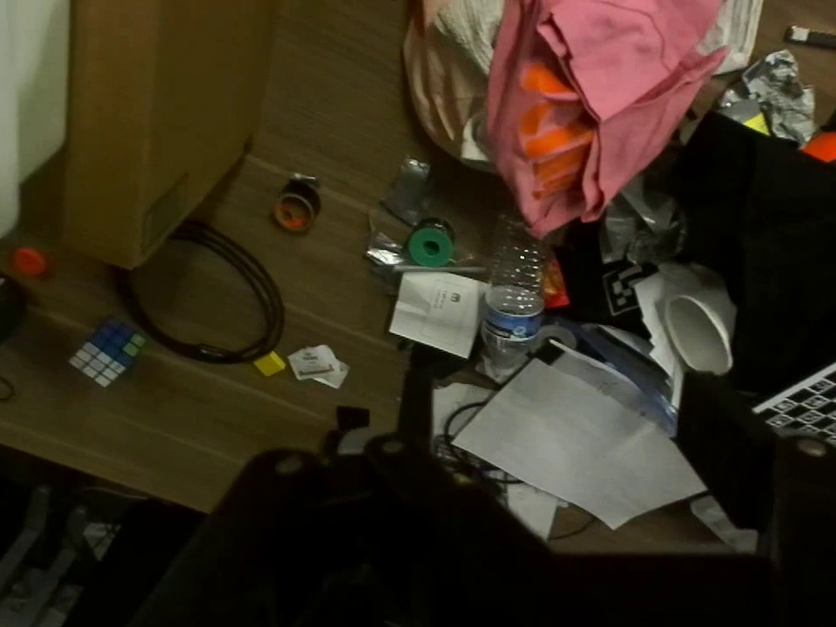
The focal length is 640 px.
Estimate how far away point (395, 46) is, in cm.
60.7
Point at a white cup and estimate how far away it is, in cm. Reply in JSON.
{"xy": [699, 336], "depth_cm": 64.9}
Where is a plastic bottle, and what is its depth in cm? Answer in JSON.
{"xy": [515, 319], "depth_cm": 70.0}
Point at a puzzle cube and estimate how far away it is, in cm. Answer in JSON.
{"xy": [107, 353], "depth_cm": 81.8}
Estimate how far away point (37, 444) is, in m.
1.03
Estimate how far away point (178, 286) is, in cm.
80.8
